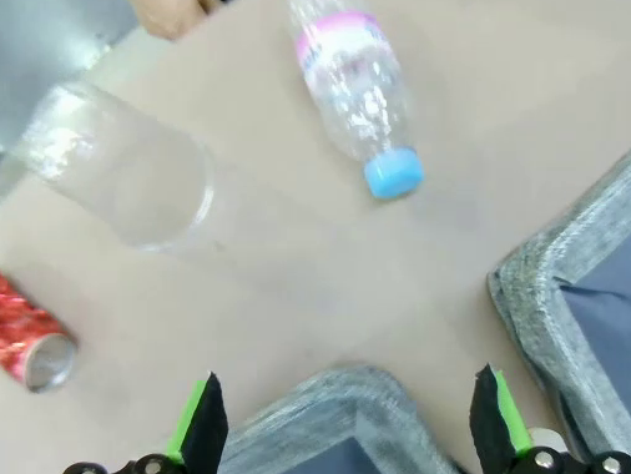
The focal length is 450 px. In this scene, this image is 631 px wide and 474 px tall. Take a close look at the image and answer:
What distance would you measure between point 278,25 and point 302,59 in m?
0.074

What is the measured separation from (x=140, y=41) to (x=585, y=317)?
5.605 ft

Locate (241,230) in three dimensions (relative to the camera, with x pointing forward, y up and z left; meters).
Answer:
(0.295, 0.005, 0.049)

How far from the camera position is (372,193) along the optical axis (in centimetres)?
28.2

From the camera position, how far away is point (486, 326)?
25.3cm

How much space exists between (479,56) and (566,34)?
3.01 inches

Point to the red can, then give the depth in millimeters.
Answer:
(13, 327), 273 millimeters

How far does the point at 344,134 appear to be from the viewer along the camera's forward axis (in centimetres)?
27.1

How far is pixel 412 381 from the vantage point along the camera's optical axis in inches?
10.07

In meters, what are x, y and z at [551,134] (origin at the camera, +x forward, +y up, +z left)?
(0.266, 0.070, -0.155)

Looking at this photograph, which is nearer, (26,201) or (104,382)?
(104,382)

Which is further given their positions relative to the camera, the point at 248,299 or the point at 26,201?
the point at 26,201

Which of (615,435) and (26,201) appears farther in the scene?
(26,201)

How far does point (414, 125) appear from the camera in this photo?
0.935ft

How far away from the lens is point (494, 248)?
26.1 centimetres

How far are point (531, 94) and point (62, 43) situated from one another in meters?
1.951

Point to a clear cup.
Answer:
(116, 167)

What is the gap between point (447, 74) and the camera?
0.288m

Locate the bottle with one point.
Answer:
[356,79]

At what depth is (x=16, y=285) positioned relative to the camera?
327mm
